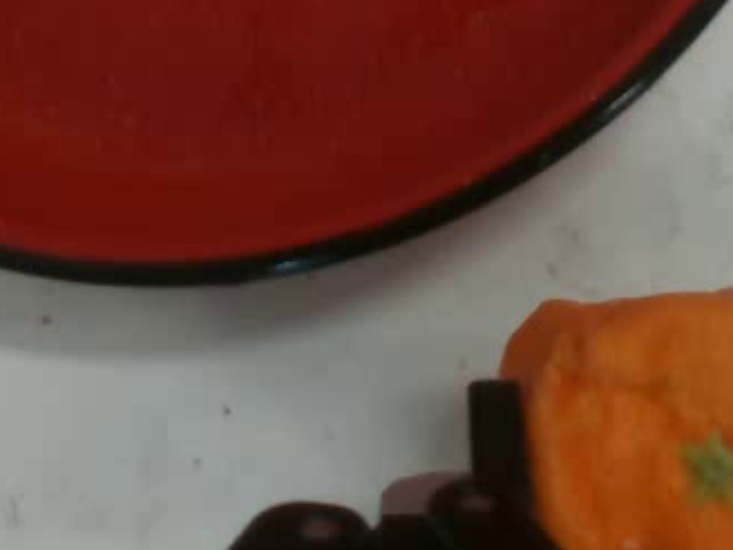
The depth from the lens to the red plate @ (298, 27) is 10.4 inches.
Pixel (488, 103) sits 9.7 inches from the camera.
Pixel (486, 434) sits 6.3 inches from the camera.
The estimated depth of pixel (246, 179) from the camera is 10.1 inches.
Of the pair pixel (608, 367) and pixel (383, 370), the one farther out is pixel (383, 370).
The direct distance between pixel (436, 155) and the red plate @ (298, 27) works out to 1.7 inches.
